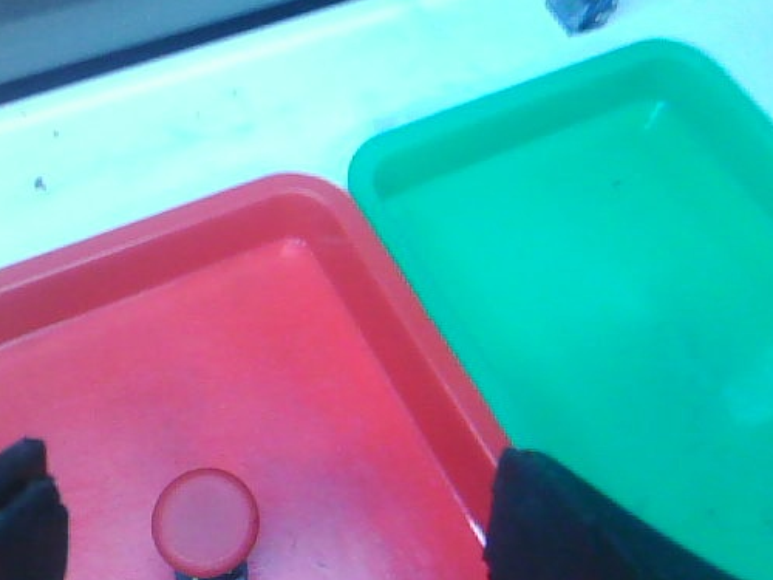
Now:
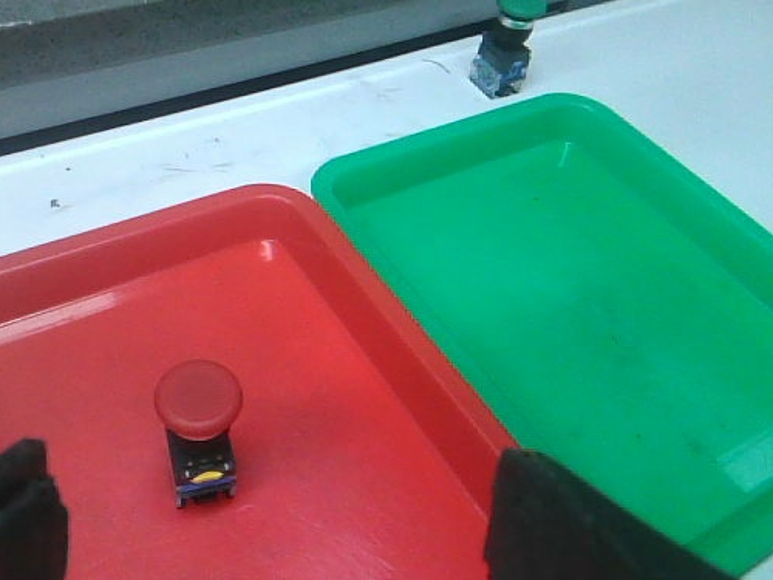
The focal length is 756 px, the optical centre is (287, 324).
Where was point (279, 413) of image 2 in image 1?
[298, 478]
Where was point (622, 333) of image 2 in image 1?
[703, 373]
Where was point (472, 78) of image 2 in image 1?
[549, 2]
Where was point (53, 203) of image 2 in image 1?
[37, 183]
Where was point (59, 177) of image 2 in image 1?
[44, 145]
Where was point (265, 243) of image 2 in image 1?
[288, 243]
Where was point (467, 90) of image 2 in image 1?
[541, 22]
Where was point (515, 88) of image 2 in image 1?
[601, 22]
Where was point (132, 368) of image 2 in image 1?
[129, 415]
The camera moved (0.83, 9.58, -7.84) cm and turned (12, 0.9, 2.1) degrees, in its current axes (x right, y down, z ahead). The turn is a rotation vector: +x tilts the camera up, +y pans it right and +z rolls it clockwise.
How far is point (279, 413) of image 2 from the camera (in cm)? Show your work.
In image 1: (298, 478)
Lens distortion: small
Corrected for the turn = (298, 478) rotated by (-12, -0.9, -2.1) degrees = (295, 653)
Parallax in y = 653 − 413 = 240 px
Pixels from centre = 653 − 324 = 329 px
Depth = (focal length × move down − pixels from centre × move ahead) / parallax = (756 × 9.58 − 329 × (-7.84)) / 240 = (7242.48 − (-2579.36)) / 240 = 9821.84 / 240 = 40.9 cm
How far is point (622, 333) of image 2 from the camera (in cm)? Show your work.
In image 1: (703, 373)
Lens distortion: small
Corrected for the turn = (703, 373) rotated by (-12, -0.9, -2.1) degrees = (706, 520)
Parallax in y = 520 − 333 = 187 px
Pixels from centre = 520 − 324 = 196 px
Depth = (focal length × move down − pixels from centre × move ahead) / parallax = (756 × 9.58 − 196 × (-7.84)) / 187 = (7242.48 − (-1536.64)) / 187 = 8779.12 / 187 = 46.9 cm
